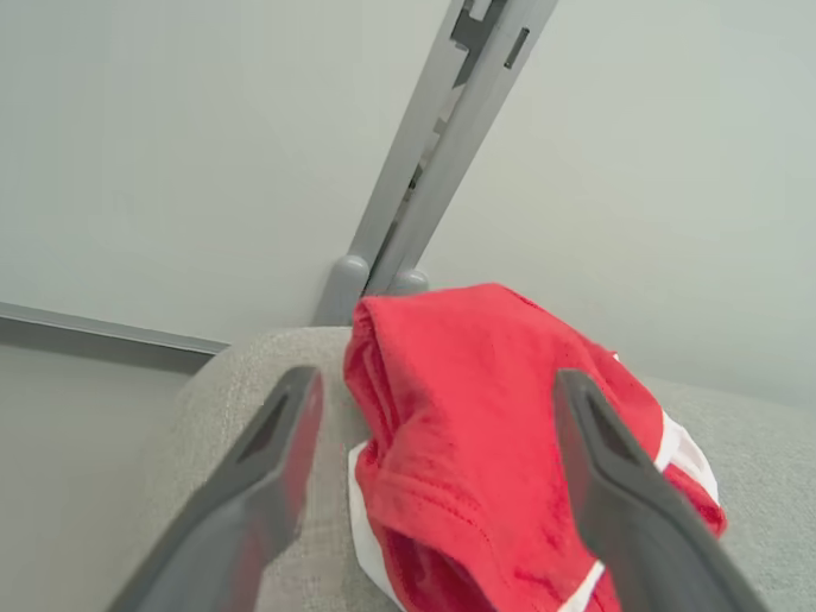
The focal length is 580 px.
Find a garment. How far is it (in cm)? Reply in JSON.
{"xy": [475, 459], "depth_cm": 17.9}
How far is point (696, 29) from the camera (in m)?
0.51
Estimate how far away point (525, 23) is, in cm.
48.1
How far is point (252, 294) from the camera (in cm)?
61.3
